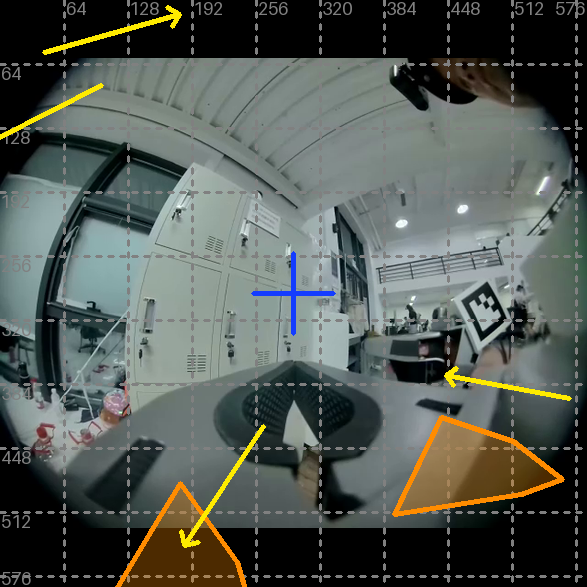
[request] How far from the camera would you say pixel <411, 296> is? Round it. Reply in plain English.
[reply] The distance between the lens and pixel <411, 296> is 16 feet.
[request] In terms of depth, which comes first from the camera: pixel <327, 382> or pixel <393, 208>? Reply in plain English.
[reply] Between pixel <393, 208> and pixel <327, 382>, the nearer to the camera turns out to be pixel <327, 382>.
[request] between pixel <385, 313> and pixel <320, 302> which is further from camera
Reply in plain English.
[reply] Of pixel <385, 313> and pixel <320, 302>, the more distant from the viewpoint is pixel <385, 313>.
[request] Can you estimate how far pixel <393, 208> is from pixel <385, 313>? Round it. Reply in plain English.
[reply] The estimated distance from pixel <393, 208> to pixel <385, 313> is 14 feet.
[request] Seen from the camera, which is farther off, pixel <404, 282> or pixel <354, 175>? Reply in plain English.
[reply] For pixel <404, 282> versus pixel <354, 175>, the deeper object is pixel <404, 282>.
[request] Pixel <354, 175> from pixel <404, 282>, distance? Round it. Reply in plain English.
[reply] As the crow flies, pixel <354, 175> to pixel <404, 282> is 18 feet.
